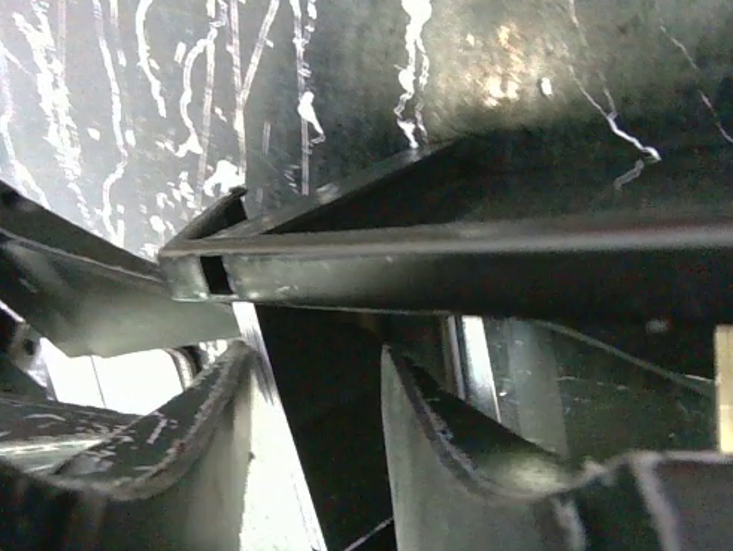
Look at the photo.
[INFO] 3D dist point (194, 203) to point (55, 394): 0.233 m
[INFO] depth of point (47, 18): 0.230 m
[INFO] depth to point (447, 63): 0.141 m
